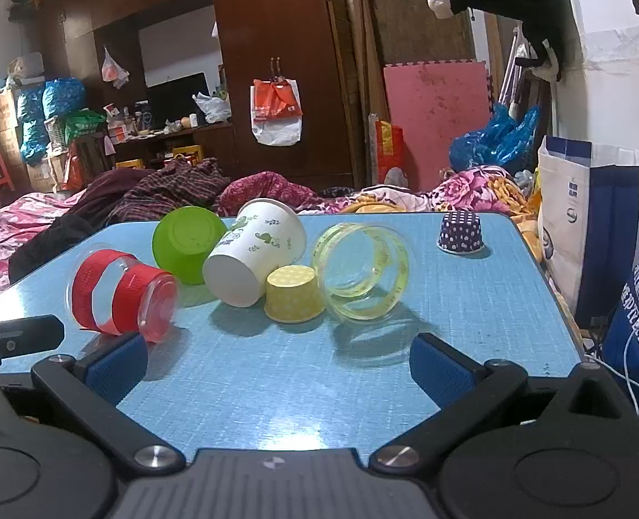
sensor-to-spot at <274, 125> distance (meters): 2.6
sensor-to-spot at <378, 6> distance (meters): 2.7
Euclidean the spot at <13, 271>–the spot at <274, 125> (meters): 2.0
